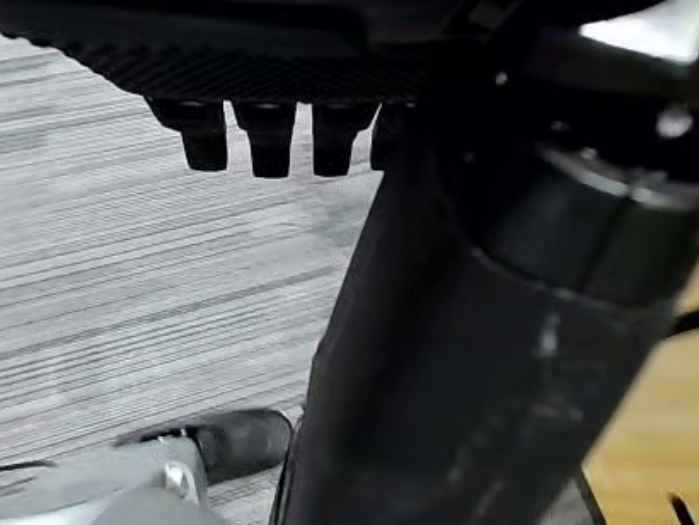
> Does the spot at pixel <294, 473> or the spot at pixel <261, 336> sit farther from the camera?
The spot at pixel <261, 336>.
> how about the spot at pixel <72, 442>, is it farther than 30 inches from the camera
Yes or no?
No.
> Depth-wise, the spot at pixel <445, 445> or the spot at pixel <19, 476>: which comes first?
The spot at pixel <445, 445>.
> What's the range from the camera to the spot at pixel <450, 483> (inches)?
2.6 inches.
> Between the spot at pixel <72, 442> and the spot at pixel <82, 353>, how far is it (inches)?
3.6 inches.
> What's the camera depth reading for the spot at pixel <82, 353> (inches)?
22.2 inches.
